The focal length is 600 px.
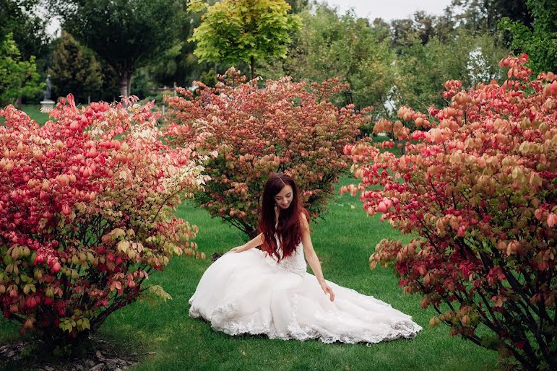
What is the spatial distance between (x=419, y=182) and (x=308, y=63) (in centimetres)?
1906

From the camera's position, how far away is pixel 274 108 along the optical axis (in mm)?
9144

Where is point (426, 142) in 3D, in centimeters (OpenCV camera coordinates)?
(110, -32, 444)

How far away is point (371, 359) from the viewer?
5.80 m

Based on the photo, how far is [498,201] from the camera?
4147 millimetres

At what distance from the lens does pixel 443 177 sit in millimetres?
4090

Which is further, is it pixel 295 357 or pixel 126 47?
pixel 126 47

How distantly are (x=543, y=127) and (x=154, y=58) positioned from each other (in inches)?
1334

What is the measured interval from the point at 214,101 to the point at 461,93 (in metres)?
5.82

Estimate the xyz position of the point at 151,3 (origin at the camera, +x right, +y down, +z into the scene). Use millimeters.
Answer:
(-6876, -9868, 32486)

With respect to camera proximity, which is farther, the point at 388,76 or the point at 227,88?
the point at 388,76

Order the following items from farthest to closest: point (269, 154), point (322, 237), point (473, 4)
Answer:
point (473, 4), point (322, 237), point (269, 154)

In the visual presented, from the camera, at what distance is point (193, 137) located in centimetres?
937

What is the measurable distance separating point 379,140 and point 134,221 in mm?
25711

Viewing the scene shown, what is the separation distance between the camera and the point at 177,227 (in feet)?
18.7

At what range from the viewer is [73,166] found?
4.77 metres

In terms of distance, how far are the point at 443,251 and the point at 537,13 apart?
8.42m

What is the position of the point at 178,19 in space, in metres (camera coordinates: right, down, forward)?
(-5.72, -9.52, 34.47)

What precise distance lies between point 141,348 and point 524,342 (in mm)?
3767

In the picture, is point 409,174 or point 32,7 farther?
point 32,7

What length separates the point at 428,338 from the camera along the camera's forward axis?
21.0ft

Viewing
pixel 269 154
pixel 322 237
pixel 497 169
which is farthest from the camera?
pixel 322 237

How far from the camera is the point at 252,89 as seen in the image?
392 inches
